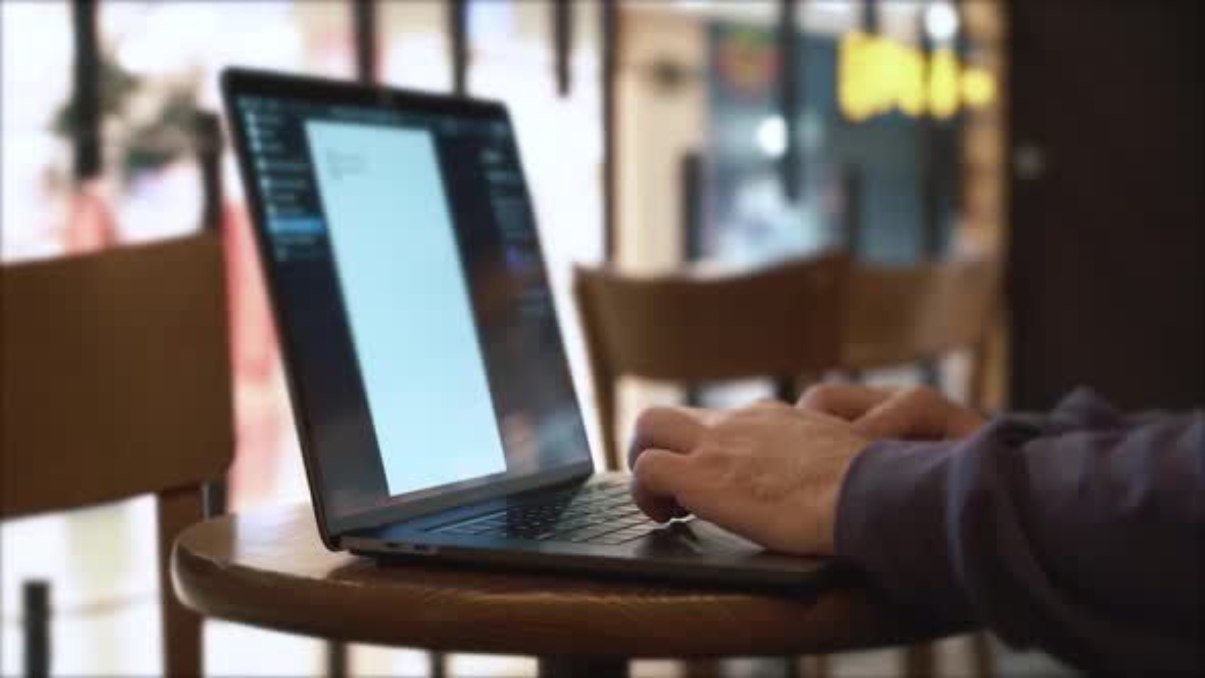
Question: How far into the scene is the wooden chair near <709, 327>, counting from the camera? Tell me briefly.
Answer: About 2.59 m.

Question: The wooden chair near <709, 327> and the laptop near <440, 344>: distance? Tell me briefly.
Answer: Roughly 1.28 m in a straight line.

